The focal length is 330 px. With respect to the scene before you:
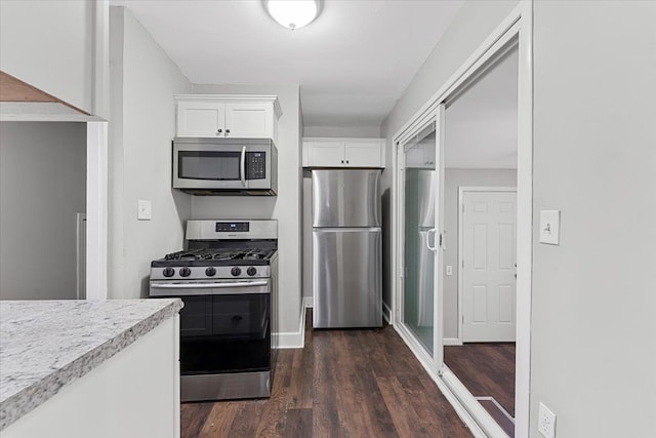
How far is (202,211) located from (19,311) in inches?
90.9

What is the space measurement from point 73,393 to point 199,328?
5.66ft

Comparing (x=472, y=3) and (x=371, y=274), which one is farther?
(x=371, y=274)

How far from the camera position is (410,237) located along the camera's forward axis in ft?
10.7

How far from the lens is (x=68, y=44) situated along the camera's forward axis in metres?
0.63

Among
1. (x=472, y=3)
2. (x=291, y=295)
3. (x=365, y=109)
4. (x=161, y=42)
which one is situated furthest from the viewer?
(x=365, y=109)

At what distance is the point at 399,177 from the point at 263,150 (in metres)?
1.57

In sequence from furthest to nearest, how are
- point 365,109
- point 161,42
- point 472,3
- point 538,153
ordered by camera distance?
1. point 365,109
2. point 161,42
3. point 472,3
4. point 538,153

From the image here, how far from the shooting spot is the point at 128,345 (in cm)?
78

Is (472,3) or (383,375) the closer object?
(472,3)

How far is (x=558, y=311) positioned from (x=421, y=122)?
2.00m

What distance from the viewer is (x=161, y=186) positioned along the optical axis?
2510 millimetres

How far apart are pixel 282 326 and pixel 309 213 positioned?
1.87 metres

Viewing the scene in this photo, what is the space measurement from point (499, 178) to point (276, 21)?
3.66 metres

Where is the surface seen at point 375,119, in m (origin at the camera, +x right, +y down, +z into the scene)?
(0.62, -1.30, 4.33)

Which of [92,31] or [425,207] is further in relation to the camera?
[425,207]

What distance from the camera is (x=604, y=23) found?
3.30ft

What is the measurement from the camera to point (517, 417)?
143 centimetres

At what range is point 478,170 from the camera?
448cm

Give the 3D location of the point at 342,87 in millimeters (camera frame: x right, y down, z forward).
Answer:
(147, -1295, 3275)

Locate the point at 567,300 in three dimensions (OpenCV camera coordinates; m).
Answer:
(0.83, 0.28, 1.15)

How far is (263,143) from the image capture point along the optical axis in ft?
9.20

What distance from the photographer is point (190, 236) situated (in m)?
3.03
